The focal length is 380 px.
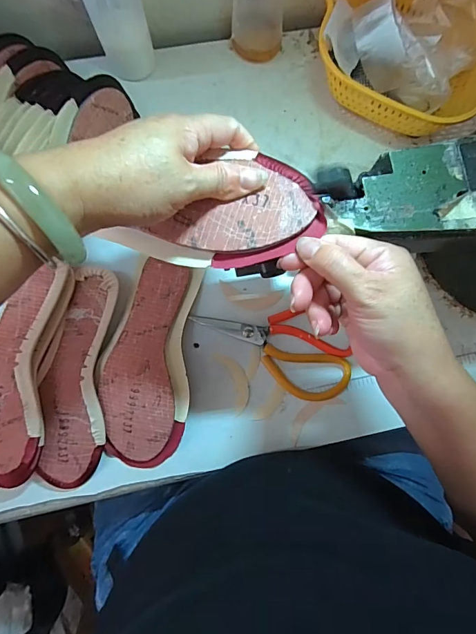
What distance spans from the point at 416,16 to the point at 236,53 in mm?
243

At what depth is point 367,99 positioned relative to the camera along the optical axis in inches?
16.53

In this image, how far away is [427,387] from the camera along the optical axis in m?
0.239

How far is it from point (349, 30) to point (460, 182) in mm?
268

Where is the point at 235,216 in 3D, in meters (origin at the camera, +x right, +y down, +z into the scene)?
(-0.001, -0.069, 0.261)

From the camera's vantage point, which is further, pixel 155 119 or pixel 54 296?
pixel 54 296

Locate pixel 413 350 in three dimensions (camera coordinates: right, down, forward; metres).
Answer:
(0.110, 0.021, 0.234)

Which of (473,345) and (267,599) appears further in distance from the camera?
(473,345)

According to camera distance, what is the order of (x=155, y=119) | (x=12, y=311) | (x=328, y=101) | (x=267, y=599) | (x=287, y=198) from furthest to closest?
(x=328, y=101)
(x=12, y=311)
(x=267, y=599)
(x=287, y=198)
(x=155, y=119)

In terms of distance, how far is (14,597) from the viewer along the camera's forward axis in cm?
77.5

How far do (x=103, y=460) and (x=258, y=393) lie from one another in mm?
180

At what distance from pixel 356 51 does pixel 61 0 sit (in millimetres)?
342

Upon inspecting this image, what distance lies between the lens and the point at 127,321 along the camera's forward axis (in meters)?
0.433

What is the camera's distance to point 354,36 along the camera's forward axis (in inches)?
16.24

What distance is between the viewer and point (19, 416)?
0.381 m

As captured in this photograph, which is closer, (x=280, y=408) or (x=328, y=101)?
(x=280, y=408)

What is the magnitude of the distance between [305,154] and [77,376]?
371 mm

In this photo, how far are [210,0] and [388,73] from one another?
0.781ft

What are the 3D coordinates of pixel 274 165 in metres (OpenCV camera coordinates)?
(0.027, -0.109, 0.269)

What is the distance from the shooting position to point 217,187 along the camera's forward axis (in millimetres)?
246

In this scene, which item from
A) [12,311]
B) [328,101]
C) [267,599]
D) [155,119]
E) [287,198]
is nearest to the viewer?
[155,119]

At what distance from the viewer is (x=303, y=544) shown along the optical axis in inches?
11.97

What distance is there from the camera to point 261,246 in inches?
10.23
